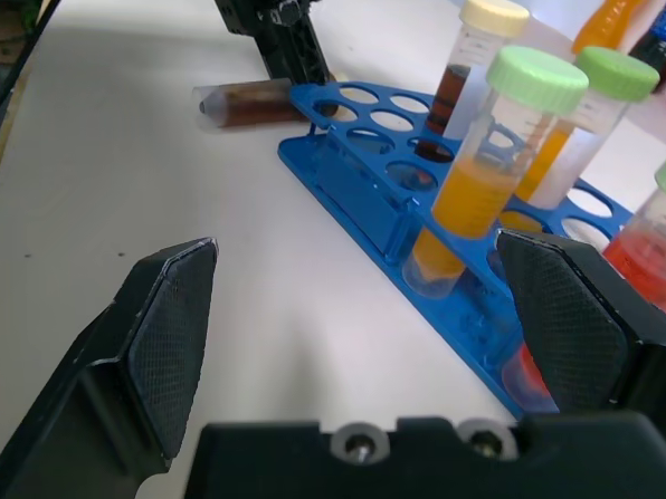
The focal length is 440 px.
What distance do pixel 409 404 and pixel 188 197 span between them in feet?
0.496

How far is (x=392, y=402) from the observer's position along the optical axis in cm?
17.5

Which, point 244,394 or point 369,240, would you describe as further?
point 369,240

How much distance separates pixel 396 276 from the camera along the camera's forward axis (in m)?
0.225

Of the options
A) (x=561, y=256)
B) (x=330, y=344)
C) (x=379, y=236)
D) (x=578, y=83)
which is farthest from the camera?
(x=379, y=236)

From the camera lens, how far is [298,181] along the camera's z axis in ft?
0.889

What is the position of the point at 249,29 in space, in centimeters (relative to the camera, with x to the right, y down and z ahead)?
(-5.3, -14.2, 28.0)

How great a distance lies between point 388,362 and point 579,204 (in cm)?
15.8

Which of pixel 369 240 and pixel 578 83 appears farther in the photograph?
pixel 369 240

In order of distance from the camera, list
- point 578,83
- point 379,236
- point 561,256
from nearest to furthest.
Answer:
point 561,256, point 578,83, point 379,236

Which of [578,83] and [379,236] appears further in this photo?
[379,236]

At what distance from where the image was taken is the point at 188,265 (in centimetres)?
8.3

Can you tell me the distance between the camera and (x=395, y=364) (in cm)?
18.9

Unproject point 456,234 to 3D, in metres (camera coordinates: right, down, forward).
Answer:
(0.055, -0.006, 0.196)

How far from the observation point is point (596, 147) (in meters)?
0.212

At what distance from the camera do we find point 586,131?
0.670 feet

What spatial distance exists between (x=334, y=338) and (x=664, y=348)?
13.9 cm

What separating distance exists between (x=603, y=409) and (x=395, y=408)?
0.113 m

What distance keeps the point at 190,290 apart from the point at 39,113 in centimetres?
24.2

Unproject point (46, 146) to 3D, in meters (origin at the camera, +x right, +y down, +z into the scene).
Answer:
(-0.157, -0.056, 0.235)

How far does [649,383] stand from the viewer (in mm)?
63

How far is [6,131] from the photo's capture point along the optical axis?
0.791ft

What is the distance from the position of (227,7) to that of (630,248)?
0.261 m
